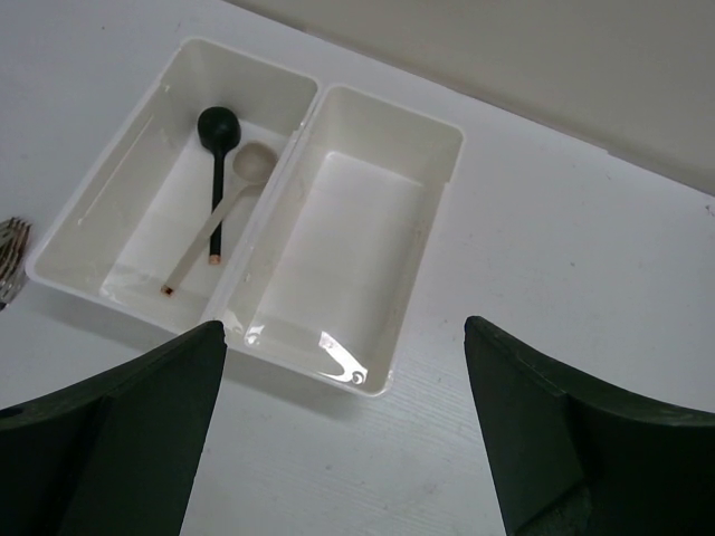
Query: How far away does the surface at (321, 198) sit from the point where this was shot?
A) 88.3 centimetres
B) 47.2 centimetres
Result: B
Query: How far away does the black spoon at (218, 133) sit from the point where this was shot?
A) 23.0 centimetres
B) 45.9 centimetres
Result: B
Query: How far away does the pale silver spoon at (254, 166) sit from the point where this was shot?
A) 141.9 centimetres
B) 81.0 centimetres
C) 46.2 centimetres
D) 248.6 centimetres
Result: C
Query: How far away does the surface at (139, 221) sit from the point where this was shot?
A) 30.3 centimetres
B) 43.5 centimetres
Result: B
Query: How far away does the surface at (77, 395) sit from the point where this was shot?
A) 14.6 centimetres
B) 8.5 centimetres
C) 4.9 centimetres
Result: B
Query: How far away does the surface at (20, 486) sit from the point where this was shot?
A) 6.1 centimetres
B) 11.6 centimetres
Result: A
